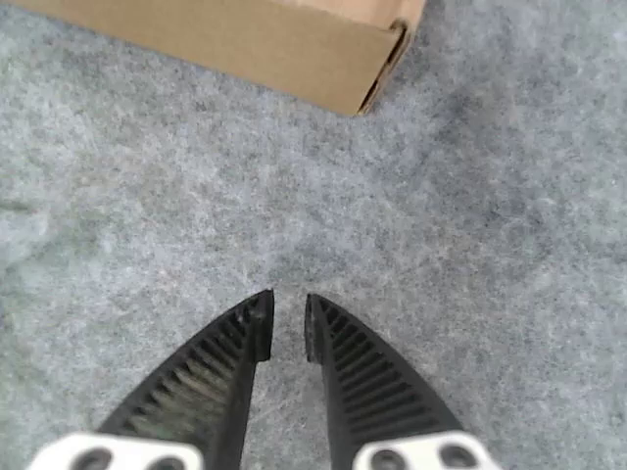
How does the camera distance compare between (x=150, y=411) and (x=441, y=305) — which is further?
(x=441, y=305)

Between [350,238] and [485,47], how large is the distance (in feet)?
0.309

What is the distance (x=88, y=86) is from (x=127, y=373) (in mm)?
103

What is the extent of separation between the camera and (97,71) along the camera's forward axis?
0.528 ft

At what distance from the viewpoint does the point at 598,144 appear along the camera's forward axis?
6.94 inches

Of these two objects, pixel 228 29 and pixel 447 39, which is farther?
pixel 447 39

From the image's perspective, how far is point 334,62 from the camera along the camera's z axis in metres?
0.135

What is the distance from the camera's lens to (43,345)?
0.150 m

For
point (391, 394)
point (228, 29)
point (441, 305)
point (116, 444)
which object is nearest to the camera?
point (116, 444)

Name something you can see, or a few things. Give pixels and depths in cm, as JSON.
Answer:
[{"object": "cardboard box", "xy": [244, 45], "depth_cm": 14.0}]

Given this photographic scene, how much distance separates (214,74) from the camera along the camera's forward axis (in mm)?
165

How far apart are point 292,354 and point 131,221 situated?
0.245 ft

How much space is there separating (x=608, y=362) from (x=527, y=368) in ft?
0.105

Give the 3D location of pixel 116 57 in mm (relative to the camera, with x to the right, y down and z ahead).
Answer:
(-75, -65, 162)

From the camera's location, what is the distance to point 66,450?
0.236 feet

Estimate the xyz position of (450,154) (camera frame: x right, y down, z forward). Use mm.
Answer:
(50, -32, 175)

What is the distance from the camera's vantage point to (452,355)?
0.531 ft

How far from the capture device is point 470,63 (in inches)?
6.97
